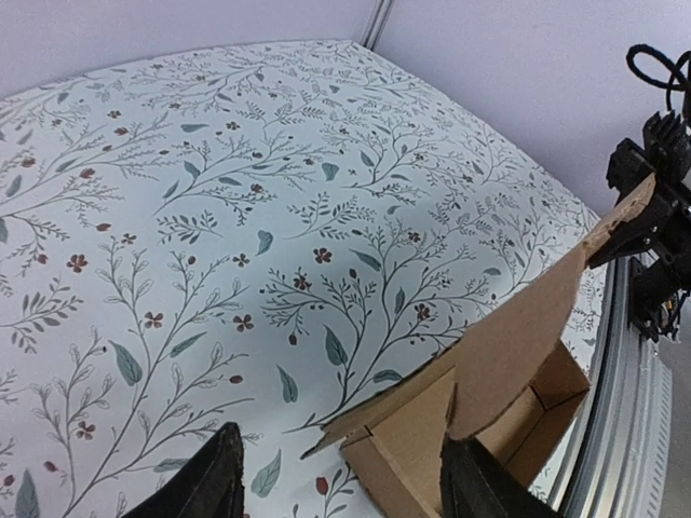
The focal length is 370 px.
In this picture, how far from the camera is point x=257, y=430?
Roughly 8 in.

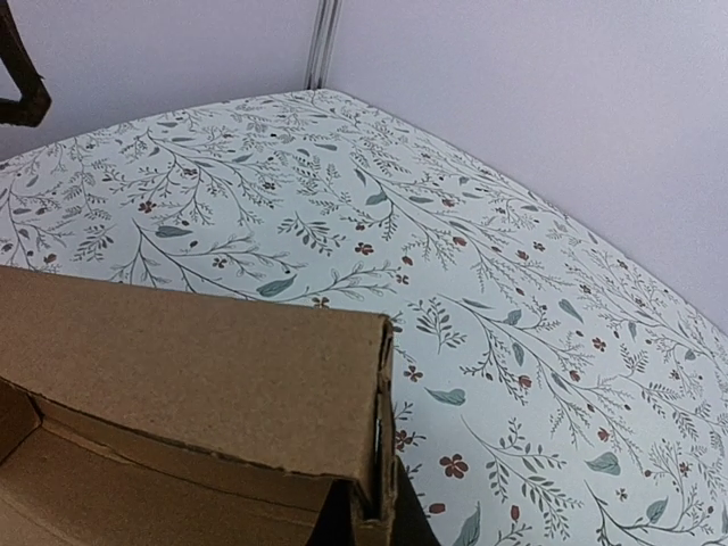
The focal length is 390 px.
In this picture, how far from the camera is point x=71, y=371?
Roughly 3 in.

